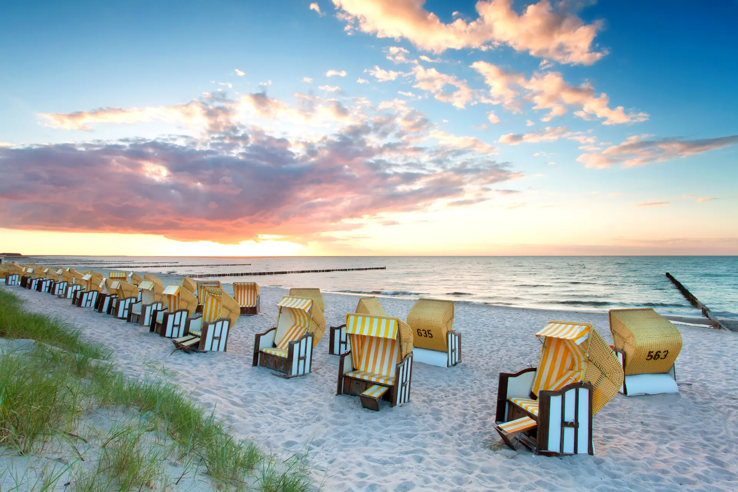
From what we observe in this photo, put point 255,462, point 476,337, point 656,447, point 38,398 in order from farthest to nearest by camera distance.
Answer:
point 476,337 > point 656,447 > point 255,462 > point 38,398

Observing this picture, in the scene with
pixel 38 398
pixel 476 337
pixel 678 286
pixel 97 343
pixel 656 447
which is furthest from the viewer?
pixel 678 286

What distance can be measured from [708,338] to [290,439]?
44.1 feet

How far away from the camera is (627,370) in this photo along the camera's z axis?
21.7ft

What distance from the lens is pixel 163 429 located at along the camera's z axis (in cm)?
355

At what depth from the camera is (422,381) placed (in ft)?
24.0

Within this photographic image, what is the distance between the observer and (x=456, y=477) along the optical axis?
3967mm

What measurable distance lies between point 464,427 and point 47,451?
475 centimetres

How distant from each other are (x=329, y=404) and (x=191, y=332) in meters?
5.09

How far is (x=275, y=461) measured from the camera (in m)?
3.75

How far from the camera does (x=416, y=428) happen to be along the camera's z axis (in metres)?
5.22

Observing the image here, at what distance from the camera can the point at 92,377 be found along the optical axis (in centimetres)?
441

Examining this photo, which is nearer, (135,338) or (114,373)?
(114,373)

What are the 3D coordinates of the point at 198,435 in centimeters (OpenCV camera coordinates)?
(-173, 192, 363)

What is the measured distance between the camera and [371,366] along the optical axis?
6570 mm

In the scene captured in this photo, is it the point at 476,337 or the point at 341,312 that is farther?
the point at 341,312

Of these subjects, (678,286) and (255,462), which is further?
(678,286)

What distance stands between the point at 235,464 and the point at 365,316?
3.39 m

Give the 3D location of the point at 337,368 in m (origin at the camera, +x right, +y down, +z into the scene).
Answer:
(-0.71, 2.71, 7.97)

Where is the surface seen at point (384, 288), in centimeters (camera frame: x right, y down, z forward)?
(160, 427, 3600)

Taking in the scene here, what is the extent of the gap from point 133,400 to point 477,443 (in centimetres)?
422

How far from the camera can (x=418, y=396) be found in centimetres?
648

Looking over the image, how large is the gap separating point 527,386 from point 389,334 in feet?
7.28
